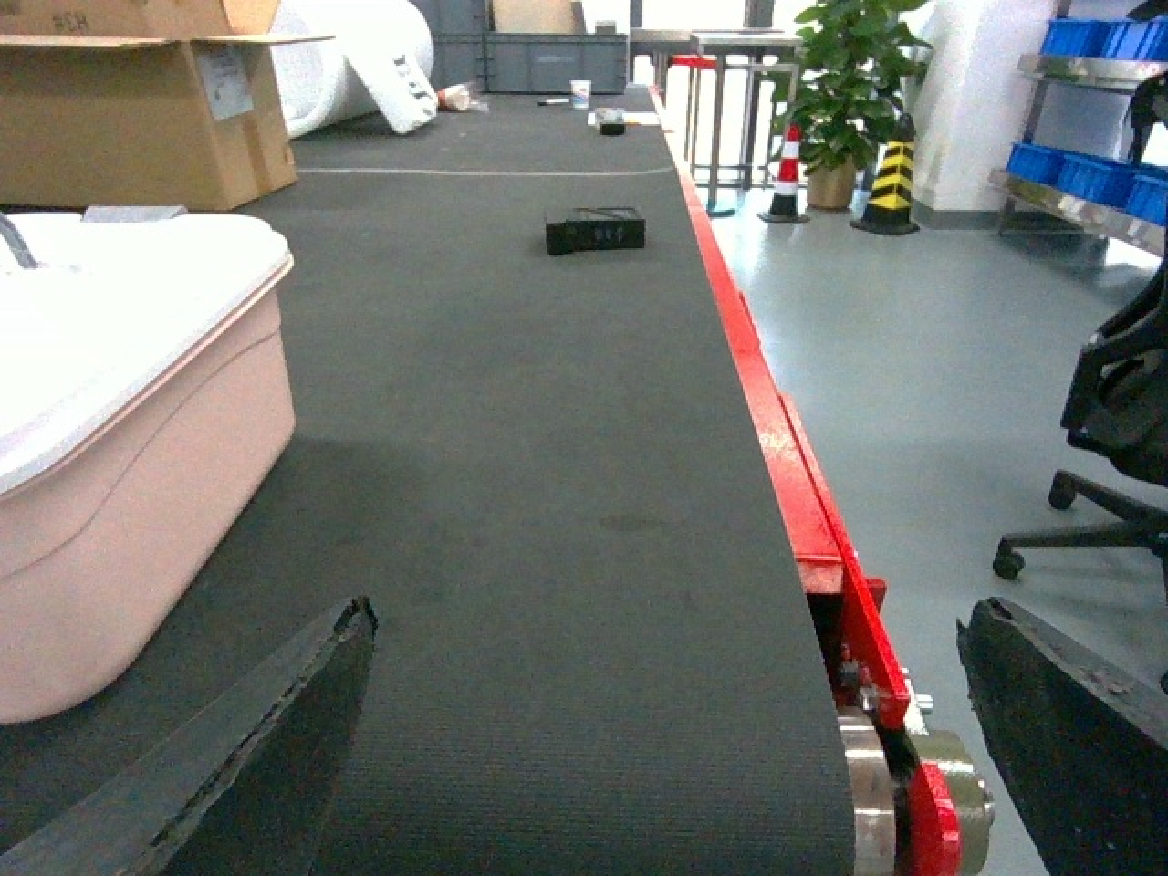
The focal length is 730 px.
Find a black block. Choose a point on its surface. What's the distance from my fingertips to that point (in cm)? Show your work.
Where the fingertips would meet: at (660, 617), depth ≈ 10.1 cm
Black block: at (595, 232), depth ≈ 98.4 cm
Ahead = object depth − fingertip depth = 98.4 − 10.1 = 88.3 cm
Right of the fingertips ≈ -0.9 cm
Down from the fingertips ≈ -32.1 cm
Straight-line distance = √(ahead² + right² + down²) = √(88.3² + (-0.9)² + (-32.1)²) = 94.0 cm
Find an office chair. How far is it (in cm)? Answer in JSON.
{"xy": [1125, 418], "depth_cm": 137.5}
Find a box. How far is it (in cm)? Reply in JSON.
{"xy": [128, 511], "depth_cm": 33.7}
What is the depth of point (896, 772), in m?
0.348
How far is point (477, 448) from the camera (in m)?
0.549
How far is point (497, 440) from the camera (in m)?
0.558
